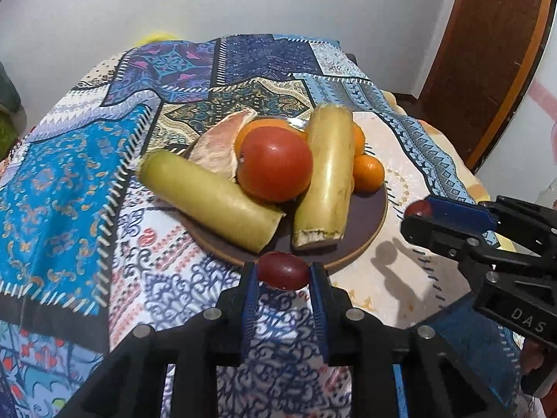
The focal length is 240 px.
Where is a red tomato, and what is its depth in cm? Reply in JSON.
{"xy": [275, 169], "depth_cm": 13.4}
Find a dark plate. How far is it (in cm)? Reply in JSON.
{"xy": [366, 209], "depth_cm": 19.8}
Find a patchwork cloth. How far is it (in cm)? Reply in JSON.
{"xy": [83, 257], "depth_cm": 14.5}
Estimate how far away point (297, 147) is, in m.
0.139
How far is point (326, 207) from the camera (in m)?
0.149
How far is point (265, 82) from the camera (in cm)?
35.6
